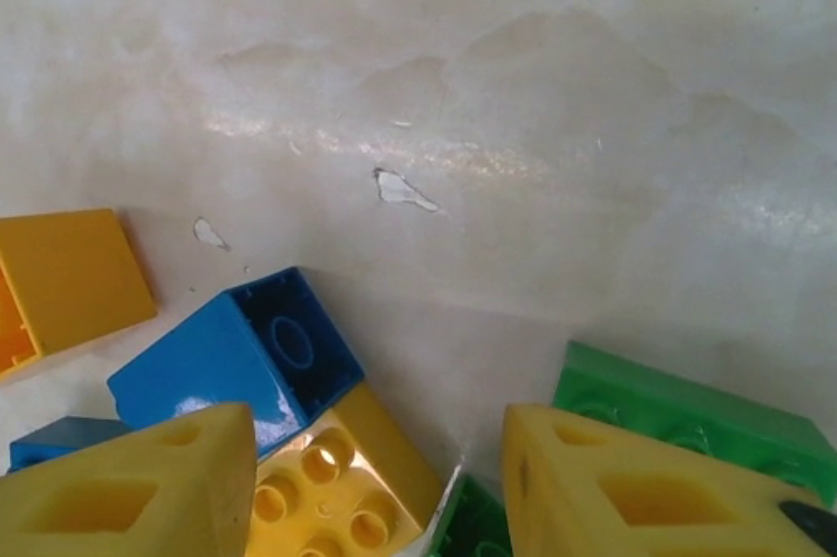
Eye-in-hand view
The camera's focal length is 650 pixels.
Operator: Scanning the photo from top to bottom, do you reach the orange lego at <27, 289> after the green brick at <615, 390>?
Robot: No
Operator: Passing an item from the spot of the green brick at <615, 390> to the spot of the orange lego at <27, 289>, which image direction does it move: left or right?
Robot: Left
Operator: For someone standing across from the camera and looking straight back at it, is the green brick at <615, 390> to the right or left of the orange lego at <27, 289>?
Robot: Left
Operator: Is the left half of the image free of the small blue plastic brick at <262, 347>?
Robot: No
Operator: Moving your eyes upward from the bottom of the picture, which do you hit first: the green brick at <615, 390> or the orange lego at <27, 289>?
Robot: The green brick
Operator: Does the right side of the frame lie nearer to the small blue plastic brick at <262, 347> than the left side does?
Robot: No
